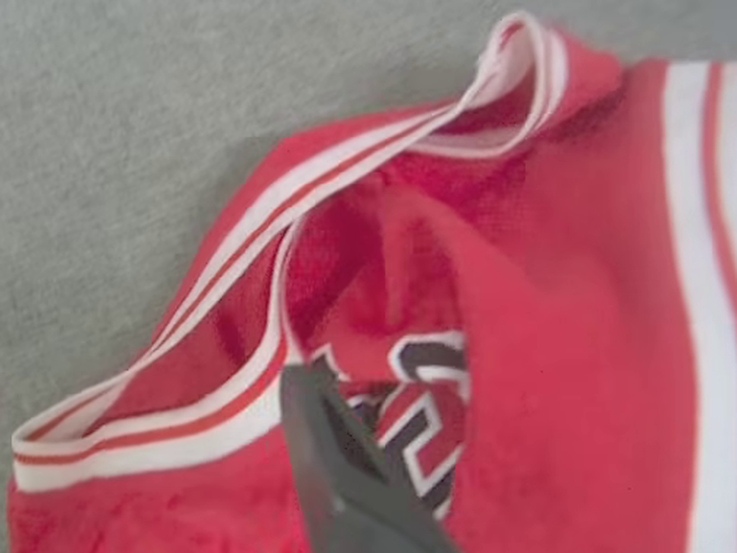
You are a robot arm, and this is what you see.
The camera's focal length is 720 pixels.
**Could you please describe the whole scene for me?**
A red garment with white and red striped trim lies loosely folded on a grey surface. Part of some black-and-white lettering or numbering shows in an opening between the folds. A dark gripper finger reaches in from the bottom edge and overlaps the fabric.

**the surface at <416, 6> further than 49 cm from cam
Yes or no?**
no

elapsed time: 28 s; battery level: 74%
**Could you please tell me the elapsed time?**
The elapsed time is 28 s.

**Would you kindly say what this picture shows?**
It shows a rumpled red garment with striped white trim on a grey surface, with a dark gripper finger reaching in over it.

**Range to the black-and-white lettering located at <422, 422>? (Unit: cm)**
Close to 16.9 cm.

